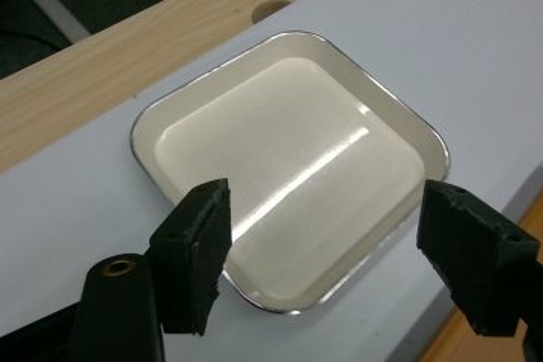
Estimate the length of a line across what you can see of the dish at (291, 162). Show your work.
Actual size ~ 15.4 cm
Edge pixels: (202, 75), (375, 248)
Apparent size = sqrt((375 - 202)**2 + (248 - 75)**2) = 245 px
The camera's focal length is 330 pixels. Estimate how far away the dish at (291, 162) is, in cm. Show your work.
Distance = focal length * actual size / apparent size = 330 * 15.4 / 245 = 20.7 cm
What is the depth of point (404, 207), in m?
0.202
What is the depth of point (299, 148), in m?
0.216
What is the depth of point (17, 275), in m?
0.170
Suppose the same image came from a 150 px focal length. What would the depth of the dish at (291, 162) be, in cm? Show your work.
Distance = focal length * actual size / apparent size = 150 * 15.4 / 245 = 9.4 cm
